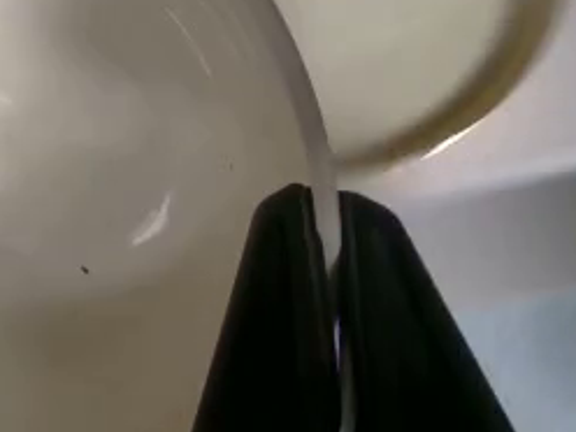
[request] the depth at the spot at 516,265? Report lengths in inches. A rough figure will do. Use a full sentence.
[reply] Along the camera's viewing axis, the spot at 516,265 is 22 inches out.
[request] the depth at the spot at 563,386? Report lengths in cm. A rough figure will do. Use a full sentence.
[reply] Along the camera's viewing axis, the spot at 563,386 is 64 centimeters out.
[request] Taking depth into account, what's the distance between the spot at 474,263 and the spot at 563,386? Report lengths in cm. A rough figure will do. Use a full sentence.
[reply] The Euclidean distance from the spot at 474,263 to the spot at 563,386 measures 16 centimeters.
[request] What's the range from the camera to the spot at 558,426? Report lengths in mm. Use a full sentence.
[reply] The spot at 558,426 lies at roughly 639 millimeters from the camera.
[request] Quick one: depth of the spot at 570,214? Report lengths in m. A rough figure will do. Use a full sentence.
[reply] The spot at 570,214 has a depth from the camera of 0.57 meters.
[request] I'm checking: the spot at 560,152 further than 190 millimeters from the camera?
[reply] Yes.
